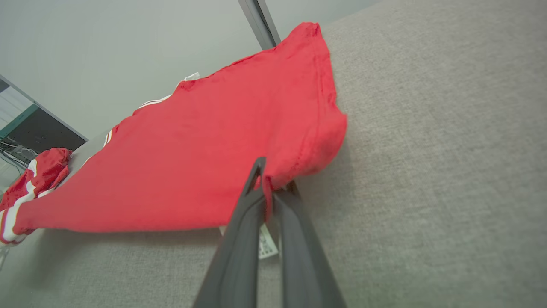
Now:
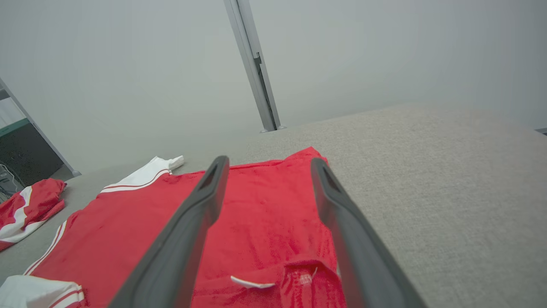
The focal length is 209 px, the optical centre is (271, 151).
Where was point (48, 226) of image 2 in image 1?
[57, 192]
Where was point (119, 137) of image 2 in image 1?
[117, 99]
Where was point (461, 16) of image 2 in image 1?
out of view
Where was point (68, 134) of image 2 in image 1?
[69, 105]
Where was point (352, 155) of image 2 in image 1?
[375, 45]
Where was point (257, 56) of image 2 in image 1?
out of view
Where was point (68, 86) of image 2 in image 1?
[47, 52]
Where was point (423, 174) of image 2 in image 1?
[484, 46]
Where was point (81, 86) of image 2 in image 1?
[60, 49]
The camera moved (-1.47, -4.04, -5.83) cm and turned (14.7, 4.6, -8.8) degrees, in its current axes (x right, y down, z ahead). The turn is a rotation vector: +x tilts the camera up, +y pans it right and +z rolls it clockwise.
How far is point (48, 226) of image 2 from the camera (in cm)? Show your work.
Same point in image 1: (57, 192)
Lens distortion: too large to triangulate
Depth ≈ 35.6 cm
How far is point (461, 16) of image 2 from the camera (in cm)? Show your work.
Same point in image 1: out of view, so can't triangulate
Depth ≈ 52.7 cm
